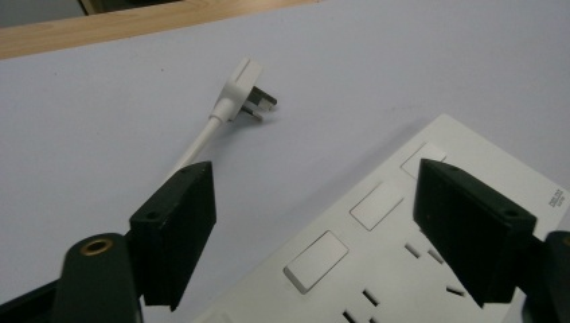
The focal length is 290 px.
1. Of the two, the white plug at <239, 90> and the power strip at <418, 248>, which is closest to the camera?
power strip
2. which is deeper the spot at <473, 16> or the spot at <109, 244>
spot at <473, 16>
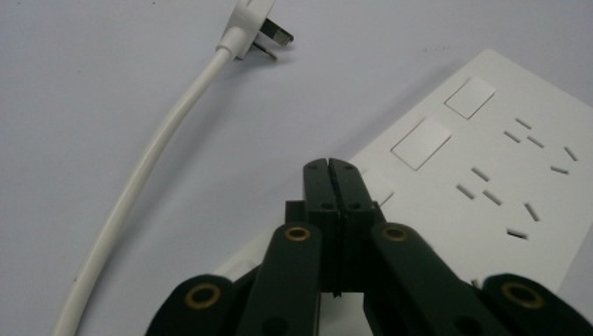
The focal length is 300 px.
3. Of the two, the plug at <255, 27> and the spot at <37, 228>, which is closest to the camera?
spot at <37, 228>
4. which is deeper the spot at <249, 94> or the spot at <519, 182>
spot at <249, 94>
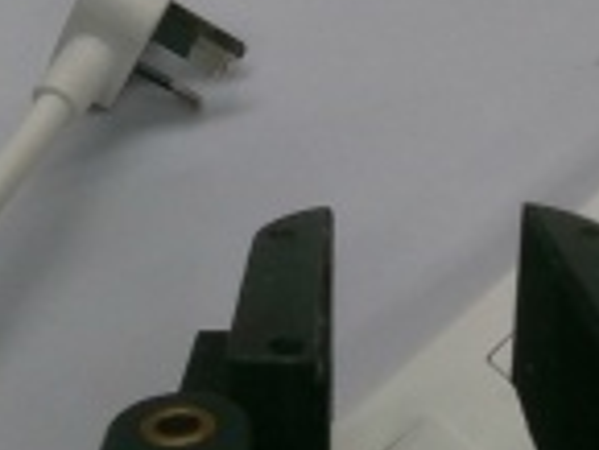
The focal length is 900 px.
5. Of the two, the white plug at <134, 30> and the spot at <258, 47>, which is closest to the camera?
white plug at <134, 30>
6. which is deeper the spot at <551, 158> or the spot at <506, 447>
spot at <551, 158>
